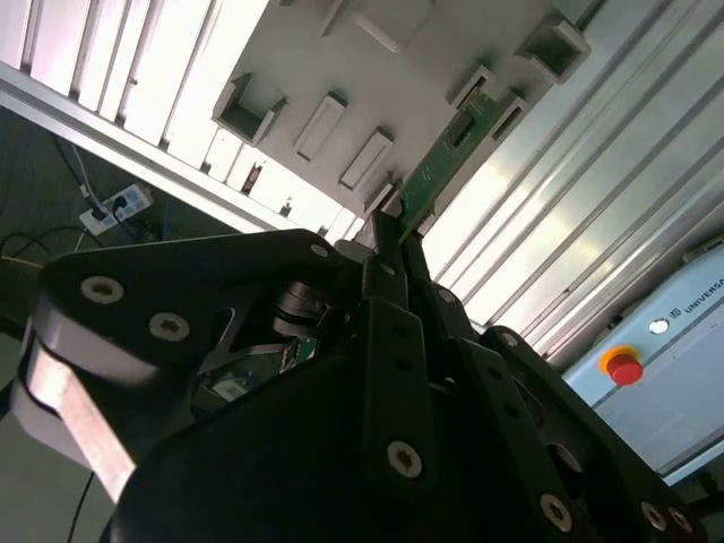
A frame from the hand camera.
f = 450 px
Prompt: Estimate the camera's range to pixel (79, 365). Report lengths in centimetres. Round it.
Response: 7 cm

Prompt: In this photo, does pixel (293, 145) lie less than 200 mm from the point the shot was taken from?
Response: no

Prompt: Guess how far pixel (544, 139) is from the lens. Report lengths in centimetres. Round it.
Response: 37 cm

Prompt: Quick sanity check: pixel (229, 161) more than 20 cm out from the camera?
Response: yes

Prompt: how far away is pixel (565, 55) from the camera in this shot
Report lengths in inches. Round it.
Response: 12 in

